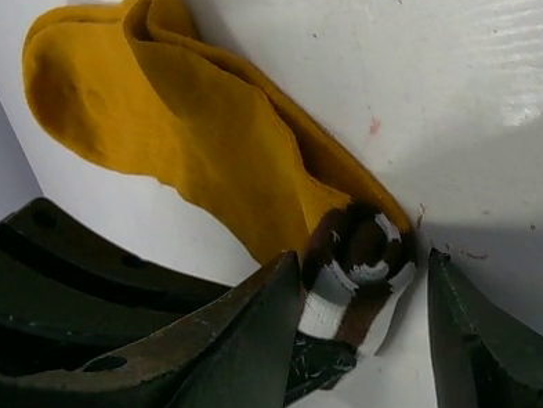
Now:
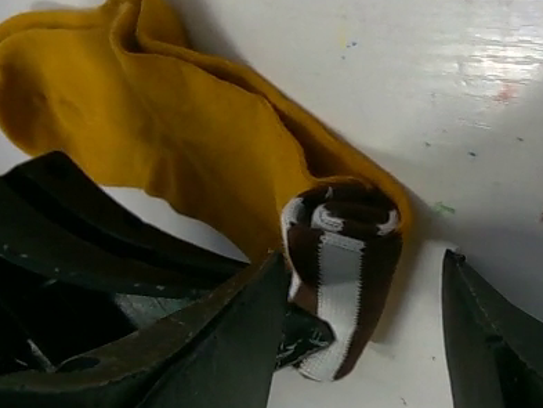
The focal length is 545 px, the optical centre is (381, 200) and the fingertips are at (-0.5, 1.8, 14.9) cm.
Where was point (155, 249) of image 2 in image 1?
[162, 290]
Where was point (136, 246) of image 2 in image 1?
[143, 290]
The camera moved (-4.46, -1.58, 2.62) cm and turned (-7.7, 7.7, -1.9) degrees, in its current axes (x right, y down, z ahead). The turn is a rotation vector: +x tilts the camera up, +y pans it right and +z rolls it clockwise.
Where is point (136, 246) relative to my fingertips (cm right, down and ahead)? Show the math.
Match in image 1: (143, 290)
Lens distortion: small
Corrected for the turn = (143, 290) rotated by (7.7, -7.7, 1.9) degrees = (52, 210)
Disparity in x = 52 − 136 = -84 px
Pixels from centre = 52 − 381 = -329 px
Depth = (focal length × move right − pixels from centre × move ahead) / disparity = (545 × (-4.46) − (-329) × 2.62) / (-84) = (-2430.7 − (-861.98)) / (-84) = -1568.72 / (-84) = 18.7 cm
Right of the camera = (x − centre x) × depth / focal length = (136 − 381) × 18.7 / 545 = -8.4 cm
Down from the camera = (y − centre y) × depth / focal length = (246 − 200) × 18.7 / 545 = 1.6 cm
From the fingertips = (right, down, depth) − fingertips = (-8.4, 1.6, 18.7) − (-0.5, 1.8, 14.9) = (-7.9, -0.2, 3.8) cm
Between the fingers? no
